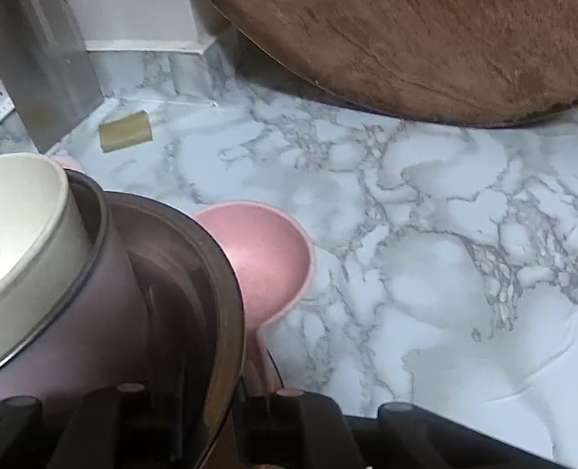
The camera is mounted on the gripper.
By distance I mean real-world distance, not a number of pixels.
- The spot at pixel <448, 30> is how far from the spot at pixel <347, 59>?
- Roughly 8.1 cm in a straight line.
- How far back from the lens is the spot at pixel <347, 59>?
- Roughly 36.3 cm.
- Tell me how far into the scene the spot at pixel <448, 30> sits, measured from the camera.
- Around 32.0 cm.
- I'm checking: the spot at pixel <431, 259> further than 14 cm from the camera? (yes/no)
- Yes
